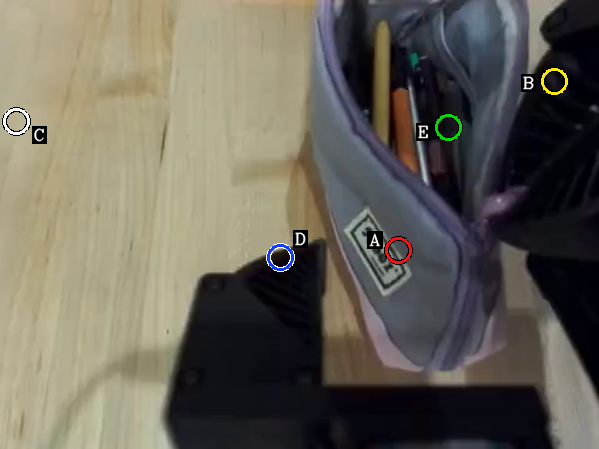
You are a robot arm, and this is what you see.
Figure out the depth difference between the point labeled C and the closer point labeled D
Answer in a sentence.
My estimate is 12.5 cm.
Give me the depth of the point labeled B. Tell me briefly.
Looks like 14.5 cm.
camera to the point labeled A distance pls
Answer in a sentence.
It's roughly 21.4 cm from the lens.
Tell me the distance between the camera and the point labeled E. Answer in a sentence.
I'd say 27.1 cm.
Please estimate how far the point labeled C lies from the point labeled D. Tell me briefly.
Close to 22.8 cm.
